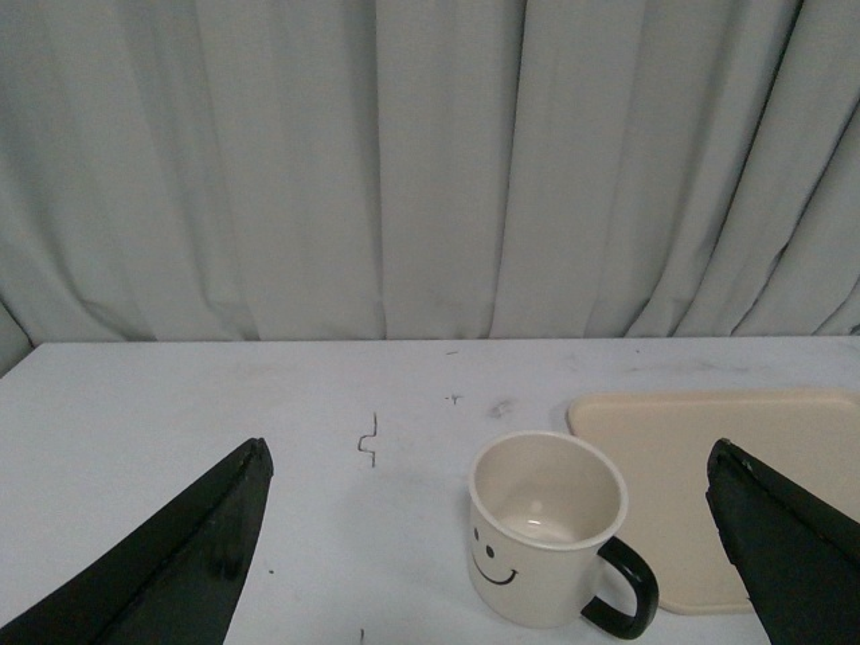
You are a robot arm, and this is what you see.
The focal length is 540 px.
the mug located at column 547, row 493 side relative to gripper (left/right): right
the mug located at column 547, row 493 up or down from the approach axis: down
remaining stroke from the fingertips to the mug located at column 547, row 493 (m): 0.203
